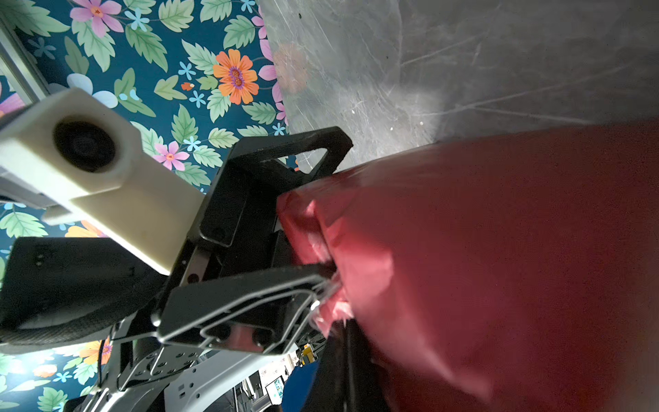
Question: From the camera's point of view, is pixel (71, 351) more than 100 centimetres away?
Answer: no

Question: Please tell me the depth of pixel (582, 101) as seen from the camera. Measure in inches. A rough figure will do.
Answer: 4

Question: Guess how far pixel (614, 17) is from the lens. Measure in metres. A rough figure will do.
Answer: 0.09

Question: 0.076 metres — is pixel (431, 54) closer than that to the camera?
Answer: no

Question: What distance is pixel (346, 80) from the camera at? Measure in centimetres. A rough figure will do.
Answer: 27

